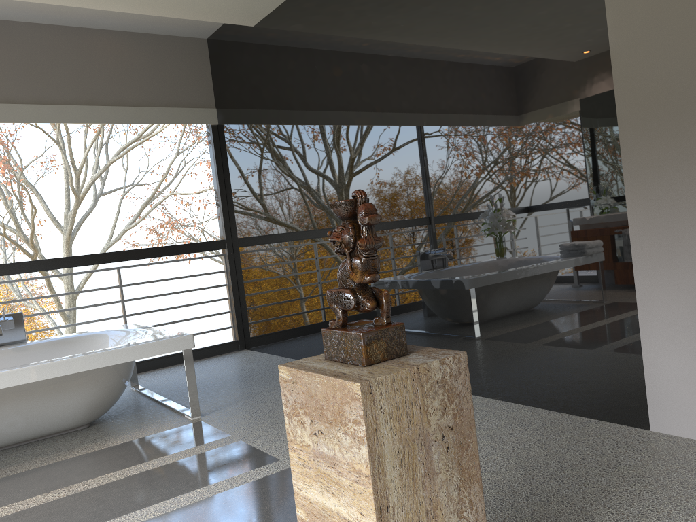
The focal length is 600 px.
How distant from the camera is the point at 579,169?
269cm

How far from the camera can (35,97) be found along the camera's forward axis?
4.88m

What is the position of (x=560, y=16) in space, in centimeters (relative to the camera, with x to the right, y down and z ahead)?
(94, -106, 268)

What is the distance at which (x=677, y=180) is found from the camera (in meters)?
2.34

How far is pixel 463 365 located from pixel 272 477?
155 cm

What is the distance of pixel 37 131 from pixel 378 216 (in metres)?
6.65

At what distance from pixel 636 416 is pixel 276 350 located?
329cm

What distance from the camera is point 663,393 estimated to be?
2.49m

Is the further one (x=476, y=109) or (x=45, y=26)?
(x=45, y=26)

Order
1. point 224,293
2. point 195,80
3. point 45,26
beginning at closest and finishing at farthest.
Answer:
point 45,26
point 195,80
point 224,293

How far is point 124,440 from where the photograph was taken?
11.0 ft

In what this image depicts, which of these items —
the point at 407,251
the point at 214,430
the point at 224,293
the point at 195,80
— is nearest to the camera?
the point at 214,430

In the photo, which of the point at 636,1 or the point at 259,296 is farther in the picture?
the point at 259,296

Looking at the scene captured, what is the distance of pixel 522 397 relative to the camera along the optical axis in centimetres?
311

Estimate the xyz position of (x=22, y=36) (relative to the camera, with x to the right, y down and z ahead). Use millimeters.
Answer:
(-2620, -1757, 4845)

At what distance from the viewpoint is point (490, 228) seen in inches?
124

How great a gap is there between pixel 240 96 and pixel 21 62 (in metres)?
1.74

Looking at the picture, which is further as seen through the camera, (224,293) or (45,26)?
(224,293)

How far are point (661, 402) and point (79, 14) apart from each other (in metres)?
4.90

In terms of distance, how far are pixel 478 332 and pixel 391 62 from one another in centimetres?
167

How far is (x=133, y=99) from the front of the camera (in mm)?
5325

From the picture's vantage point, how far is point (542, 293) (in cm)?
293

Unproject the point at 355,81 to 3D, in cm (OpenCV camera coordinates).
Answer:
(5, -114, 394)
